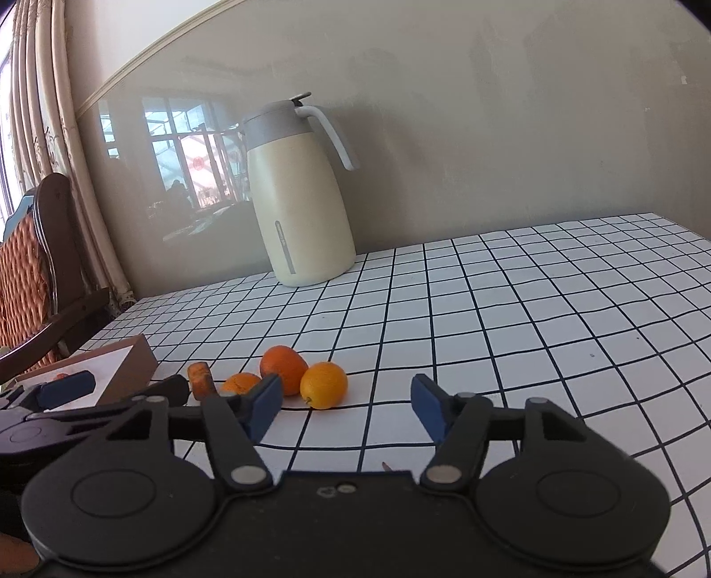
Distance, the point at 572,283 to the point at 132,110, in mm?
About 862 mm

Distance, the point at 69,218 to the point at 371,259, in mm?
About 752 mm

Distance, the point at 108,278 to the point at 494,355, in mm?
About 856 mm

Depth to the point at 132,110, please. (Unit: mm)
About 533 mm

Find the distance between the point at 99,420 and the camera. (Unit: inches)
About 4.2 in

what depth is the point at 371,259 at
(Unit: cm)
About 51.7 cm

